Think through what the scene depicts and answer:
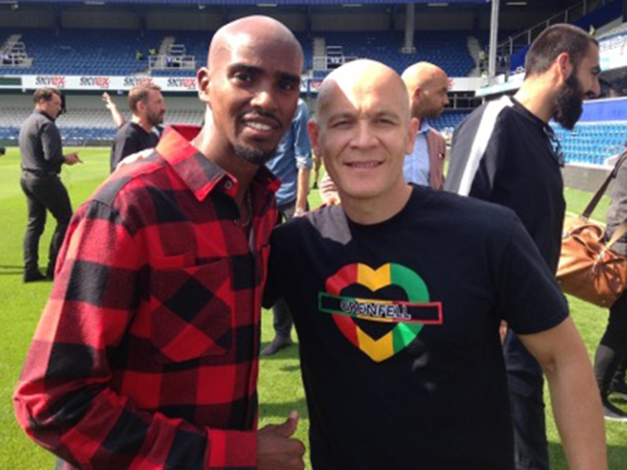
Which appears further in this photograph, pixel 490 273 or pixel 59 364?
pixel 490 273

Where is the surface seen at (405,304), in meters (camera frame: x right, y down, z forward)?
(0.24, 0.18, 1.47)

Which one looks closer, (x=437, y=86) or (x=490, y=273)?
(x=490, y=273)

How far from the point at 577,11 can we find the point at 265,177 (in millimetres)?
39884

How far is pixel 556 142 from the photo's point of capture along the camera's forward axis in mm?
2783

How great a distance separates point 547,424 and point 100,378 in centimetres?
311

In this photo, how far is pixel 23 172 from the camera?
266 inches

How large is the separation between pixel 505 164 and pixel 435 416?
145 cm

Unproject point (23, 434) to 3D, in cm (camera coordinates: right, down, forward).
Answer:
(-176, 121, 340)

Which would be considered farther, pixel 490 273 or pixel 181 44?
pixel 181 44

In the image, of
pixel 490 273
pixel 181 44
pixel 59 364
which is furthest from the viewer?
pixel 181 44

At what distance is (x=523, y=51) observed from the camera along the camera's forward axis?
3247cm

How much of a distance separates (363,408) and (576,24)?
34.9 meters

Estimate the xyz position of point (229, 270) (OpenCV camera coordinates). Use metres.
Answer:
(-0.21, 0.09, 1.38)

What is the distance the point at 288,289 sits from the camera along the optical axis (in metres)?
1.66

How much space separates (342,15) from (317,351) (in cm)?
4291

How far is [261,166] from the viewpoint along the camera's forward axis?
1.65 meters

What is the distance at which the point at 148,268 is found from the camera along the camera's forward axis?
4.13 ft

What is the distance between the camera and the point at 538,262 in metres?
1.44

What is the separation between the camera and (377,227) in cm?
154

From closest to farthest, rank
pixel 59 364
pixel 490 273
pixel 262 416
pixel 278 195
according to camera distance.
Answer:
1. pixel 59 364
2. pixel 490 273
3. pixel 262 416
4. pixel 278 195

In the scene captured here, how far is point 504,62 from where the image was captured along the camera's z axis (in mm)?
35969

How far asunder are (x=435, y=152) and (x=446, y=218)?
2.55 meters
